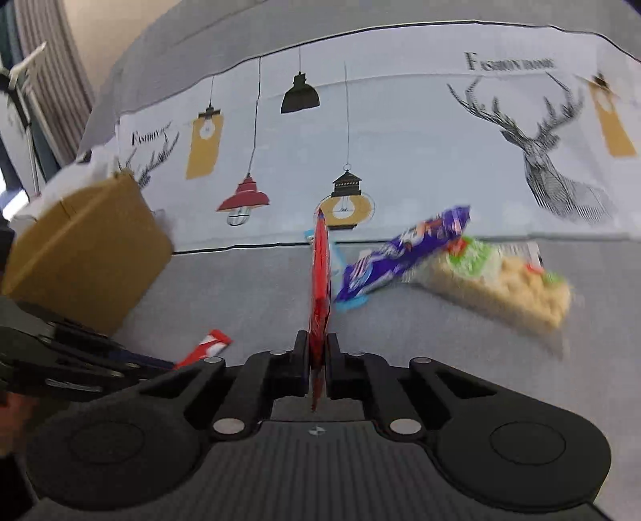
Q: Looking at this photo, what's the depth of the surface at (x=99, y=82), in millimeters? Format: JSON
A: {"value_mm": 738}
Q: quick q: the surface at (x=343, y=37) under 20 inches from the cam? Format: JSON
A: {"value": true}
